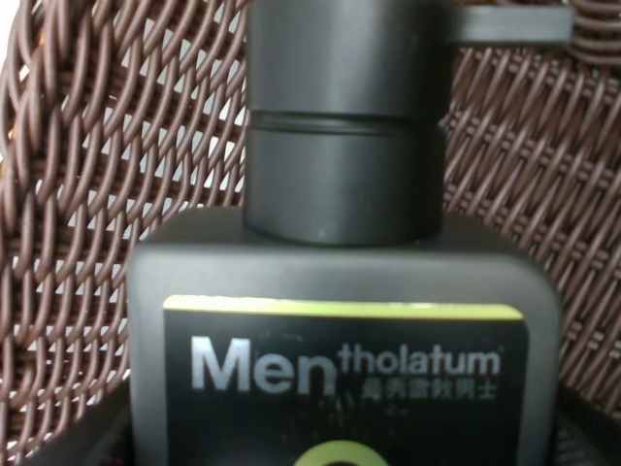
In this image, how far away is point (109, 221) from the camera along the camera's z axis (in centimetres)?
16.8

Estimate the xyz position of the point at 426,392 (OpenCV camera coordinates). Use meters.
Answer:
(0.015, 0.022, 0.082)

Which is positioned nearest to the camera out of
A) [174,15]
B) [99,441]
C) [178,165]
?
[99,441]

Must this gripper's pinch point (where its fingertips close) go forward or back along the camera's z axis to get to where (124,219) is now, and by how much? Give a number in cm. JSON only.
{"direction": "forward", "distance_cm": 4.7}

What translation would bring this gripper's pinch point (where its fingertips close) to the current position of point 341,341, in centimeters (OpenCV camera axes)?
(0.0, -1.6, -4.3)

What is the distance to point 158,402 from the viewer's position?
0.083m

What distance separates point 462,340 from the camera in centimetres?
8.0

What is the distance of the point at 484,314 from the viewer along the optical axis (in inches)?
3.15

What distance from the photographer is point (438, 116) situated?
0.282 ft

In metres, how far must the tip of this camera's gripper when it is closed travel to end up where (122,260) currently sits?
0.085

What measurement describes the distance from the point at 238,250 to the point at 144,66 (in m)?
0.094

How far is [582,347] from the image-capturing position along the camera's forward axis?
172 mm

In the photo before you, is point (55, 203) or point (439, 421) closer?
point (439, 421)

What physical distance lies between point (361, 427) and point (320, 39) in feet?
0.174

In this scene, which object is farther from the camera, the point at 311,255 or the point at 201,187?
the point at 201,187

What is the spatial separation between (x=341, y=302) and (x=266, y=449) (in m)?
0.024

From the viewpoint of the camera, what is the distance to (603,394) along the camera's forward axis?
0.170 m

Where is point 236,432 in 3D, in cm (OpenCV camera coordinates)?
(-1.1, 2.7, 8.3)

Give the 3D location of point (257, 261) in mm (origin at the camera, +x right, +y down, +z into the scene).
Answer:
(-8, 3, 80)

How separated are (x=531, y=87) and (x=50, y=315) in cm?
15.4

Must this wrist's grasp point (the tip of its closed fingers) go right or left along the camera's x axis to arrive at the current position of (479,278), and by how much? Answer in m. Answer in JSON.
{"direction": "right", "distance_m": 0.019}

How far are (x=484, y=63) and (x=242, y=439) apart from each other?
0.135 m

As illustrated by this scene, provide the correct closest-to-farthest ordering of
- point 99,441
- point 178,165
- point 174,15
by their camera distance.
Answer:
point 99,441
point 174,15
point 178,165

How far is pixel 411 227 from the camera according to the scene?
0.085 m

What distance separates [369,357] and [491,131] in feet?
0.385

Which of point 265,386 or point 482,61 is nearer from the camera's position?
point 265,386

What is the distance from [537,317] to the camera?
0.263 ft
